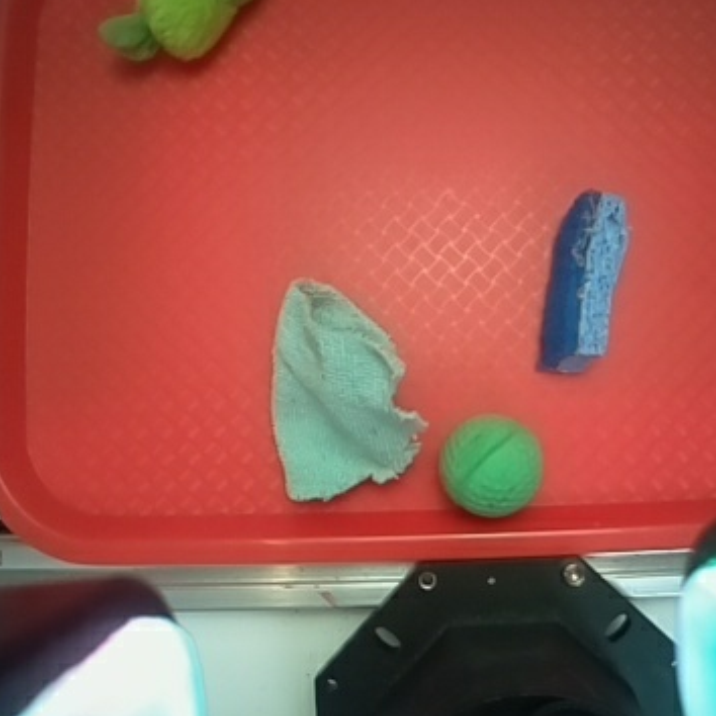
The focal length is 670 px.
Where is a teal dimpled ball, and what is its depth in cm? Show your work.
Pixel: (490, 468)
Edges: (439, 466), (543, 466)
Apparent size = 543 - 439 = 104 px
Real size ~ 4.0 cm
Depth = focal length * real size / apparent size = 670 * 4.0 / 104 = 25.8 cm
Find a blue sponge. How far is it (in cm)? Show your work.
Pixel: (583, 280)
Edges: (565, 372), (601, 192)
Apparent size = sqrt((601 - 565)**2 + (372 - 192)**2) = 184 px
Real size ~ 7.3 cm
Depth = focal length * real size / apparent size = 670 * 7.3 / 184 = 26.6 cm
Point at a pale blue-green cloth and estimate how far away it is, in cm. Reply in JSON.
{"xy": [336, 391], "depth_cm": 23.5}
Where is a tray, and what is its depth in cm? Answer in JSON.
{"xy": [439, 9], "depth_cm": 29.6}
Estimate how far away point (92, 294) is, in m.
0.284
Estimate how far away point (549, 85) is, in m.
0.295
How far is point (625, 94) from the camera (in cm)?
29.6
